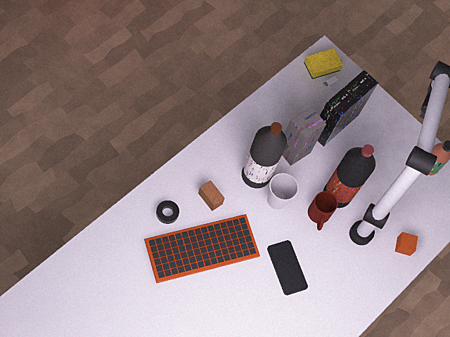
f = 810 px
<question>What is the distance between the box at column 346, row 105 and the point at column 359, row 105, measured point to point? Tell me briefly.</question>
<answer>Just about 0.12 metres.</answer>
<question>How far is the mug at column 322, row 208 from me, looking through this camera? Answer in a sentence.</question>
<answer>Its depth is about 2.36 metres.</answer>
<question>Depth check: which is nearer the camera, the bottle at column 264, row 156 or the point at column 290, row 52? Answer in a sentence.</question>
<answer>The bottle at column 264, row 156 is in front.</answer>
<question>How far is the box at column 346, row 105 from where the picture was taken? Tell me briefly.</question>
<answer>2.28 metres, roughly.</answer>
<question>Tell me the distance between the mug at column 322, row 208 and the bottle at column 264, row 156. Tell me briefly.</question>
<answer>About 0.30 metres apart.</answer>
